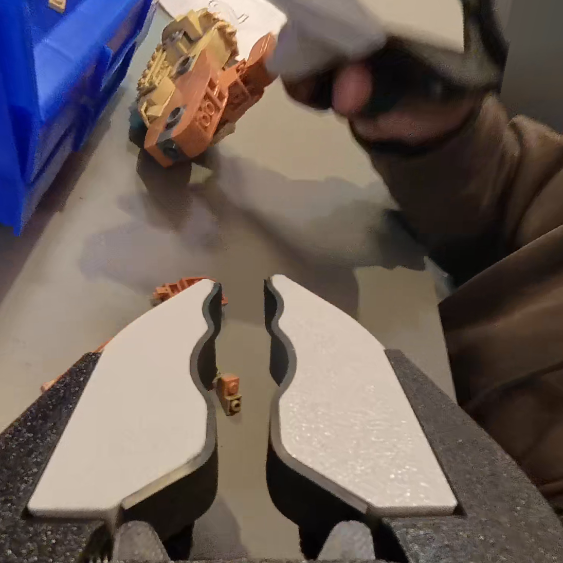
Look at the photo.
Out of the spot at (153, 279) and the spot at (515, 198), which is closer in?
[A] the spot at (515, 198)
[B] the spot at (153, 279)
B
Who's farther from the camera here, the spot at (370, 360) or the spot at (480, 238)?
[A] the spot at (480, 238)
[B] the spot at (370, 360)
A
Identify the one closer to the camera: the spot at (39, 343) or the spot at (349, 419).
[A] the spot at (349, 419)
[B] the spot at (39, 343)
A
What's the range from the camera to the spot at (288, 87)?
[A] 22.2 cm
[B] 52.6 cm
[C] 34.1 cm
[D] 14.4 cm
A
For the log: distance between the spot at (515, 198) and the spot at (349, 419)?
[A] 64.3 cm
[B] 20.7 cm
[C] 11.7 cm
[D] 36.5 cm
D
